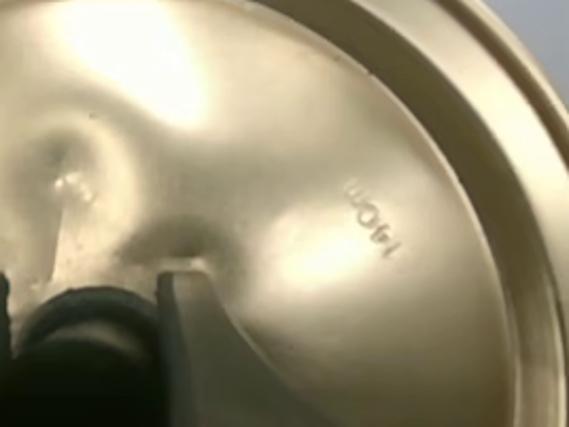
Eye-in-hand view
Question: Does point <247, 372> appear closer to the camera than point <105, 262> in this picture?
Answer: yep

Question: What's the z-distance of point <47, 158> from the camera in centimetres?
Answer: approximately 14.3cm

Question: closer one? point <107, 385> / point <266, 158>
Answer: point <107, 385>

